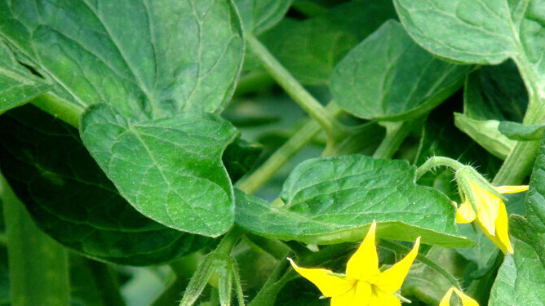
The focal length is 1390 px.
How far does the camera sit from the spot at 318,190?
0.379 m

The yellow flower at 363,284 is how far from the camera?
0.365 m

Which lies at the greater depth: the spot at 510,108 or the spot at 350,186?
The spot at 510,108

